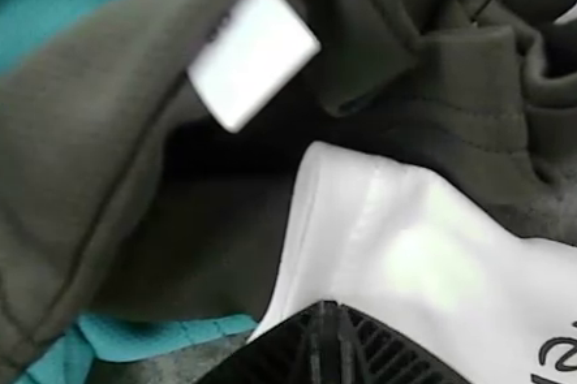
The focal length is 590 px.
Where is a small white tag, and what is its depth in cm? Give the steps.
Position in the image: (265, 42)
Edge pixels: (203, 100), (293, 9)
Span in the image = √((293 − 203)² + (100 − 9)²) = 128 px
Physical span ≈ 1.6 cm
Distance from the camera = focal length × physical span ÷ span in the image = 590 × 1.6 ÷ 128 = 7.4 cm
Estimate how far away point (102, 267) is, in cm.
8.6
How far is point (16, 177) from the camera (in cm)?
8.0
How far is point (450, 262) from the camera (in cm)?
13.2
